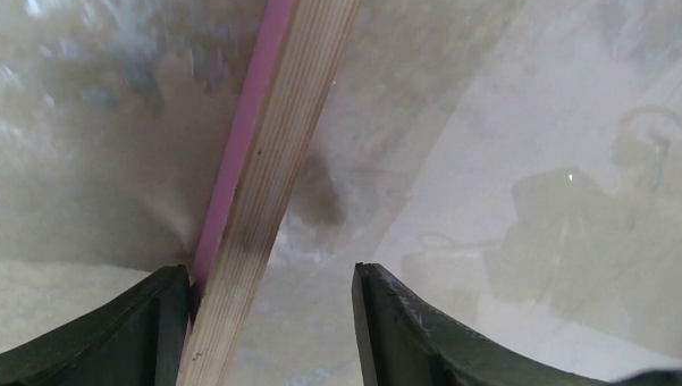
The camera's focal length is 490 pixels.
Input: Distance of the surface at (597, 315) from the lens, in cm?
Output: 24.4
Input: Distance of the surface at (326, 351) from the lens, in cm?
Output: 19.4
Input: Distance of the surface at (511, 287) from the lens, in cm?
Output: 21.1
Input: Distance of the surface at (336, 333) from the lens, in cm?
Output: 19.0
